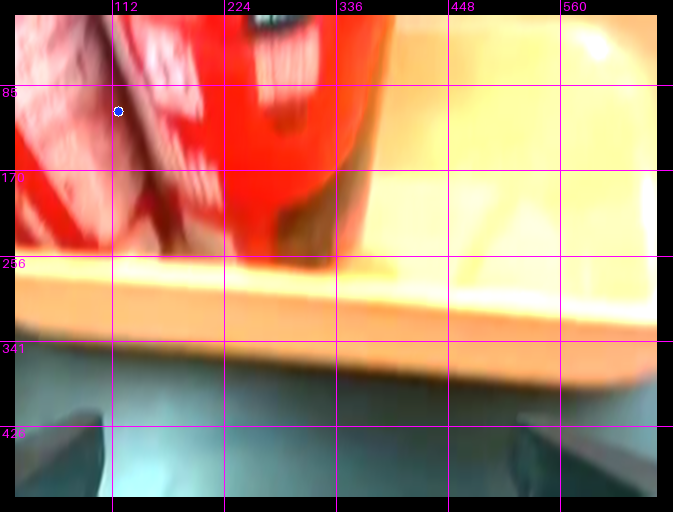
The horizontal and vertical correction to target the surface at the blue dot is 4 cm to the left and 6 cm up.
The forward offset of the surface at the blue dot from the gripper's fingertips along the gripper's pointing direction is 6 cm.
